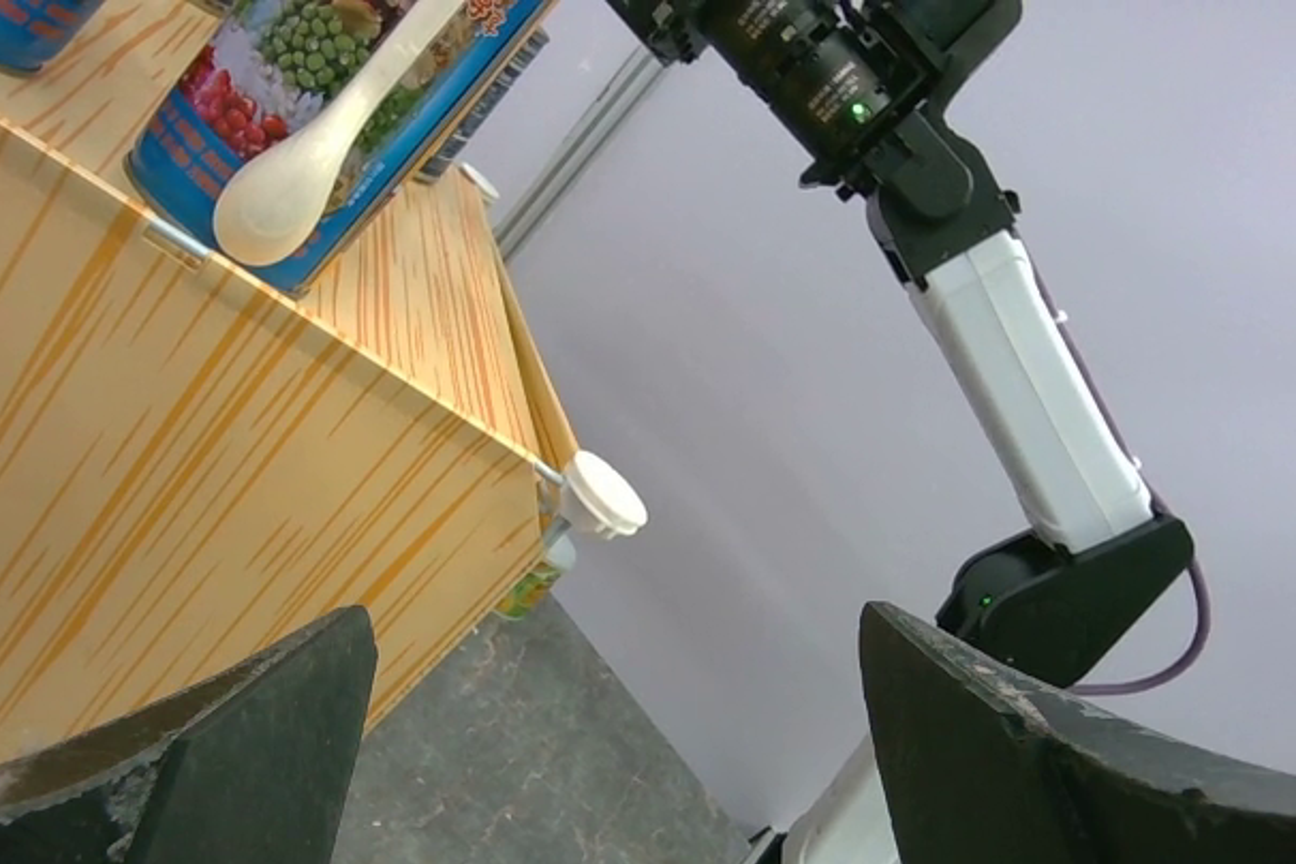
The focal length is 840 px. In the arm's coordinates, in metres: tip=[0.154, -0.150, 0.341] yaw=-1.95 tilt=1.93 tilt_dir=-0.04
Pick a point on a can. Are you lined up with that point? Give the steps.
Can: pixel (281, 58)
Where the gripper would land if lowered vertically: below the picture
Offset right in the picture ≈ -0.135 m
Offset up in the picture ≈ 0.126 m
Picture right, in the arm's axes = (cos(yaw), sin(yaw)) = (cos(-1.95), sin(-1.95)) = (-0.370, -0.929)
Picture up, in the arm's axes = (-sin(yaw), cos(yaw)) = (0.929, -0.370)
Move = offset right × picture right + offset up × picture up = -0.135 × (-0.370, -0.929) + 0.126 × (0.929, -0.370) = (0.167, 0.079) m
Target = tip + move = (0.154, -0.150) + (0.167, 0.079) = (0.321, -0.071) m
Length of the move = √(0.167² + 0.079²) = 0.185 m
Lined up (within 0.02 m)? 0.185 ≥ 0.02, so no
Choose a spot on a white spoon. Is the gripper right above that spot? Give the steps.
White spoon: pixel (272, 204)
Where the gripper would land if lowered vertically: below the picture
Offset right in the picture ≈ -0.114 m
Offset up in the picture ≈ 0.115 m
Picture right, in the arm's axes = (cos(yaw), sin(yaw)) = (cos(-1.95), sin(-1.95)) = (-0.370, -0.929)
Picture up, in the arm's axes = (-sin(yaw), cos(yaw)) = (0.929, -0.370)
Move = offset right × picture right + offset up × picture up = -0.114 × (-0.370, -0.929) + 0.115 × (0.929, -0.370) = (0.149, 0.063) m
Target = tip + move = (0.154, -0.150) + (0.149, 0.063) = (0.303, -0.087) m
Length of the move = √(0.149² + 0.063²) = 0.162 m
Lined up (within 0.02 m)? 0.162 ≥ 0.02, so no
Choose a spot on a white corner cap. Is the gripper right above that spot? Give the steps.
White corner cap: pixel (599, 501)
Where the gripper would land if lowered vertically: below the picture
Offset right in the picture ≈ 0.017 m
Offset up in the picture ≈ 0.137 m
Picture right, in the arm's axes = (cos(yaw), sin(yaw)) = (cos(-1.95), sin(-1.95)) = (-0.370, -0.929)
Picture up, in the arm's axes = (-sin(yaw), cos(yaw)) = (0.929, -0.370)
Move = offset right × picture right + offset up × picture up = 0.017 × (-0.370, -0.929) + 0.137 × (0.929, -0.370) = (0.121, -0.066) m
Target = tip + move = (0.154, -0.150) + (0.121, -0.066) = (0.275, -0.216) m
Length of the move = √(0.121² + (-0.066)²) = 0.138 m
Lined up (within 0.02 m)? 0.138 ≥ 0.02, so no
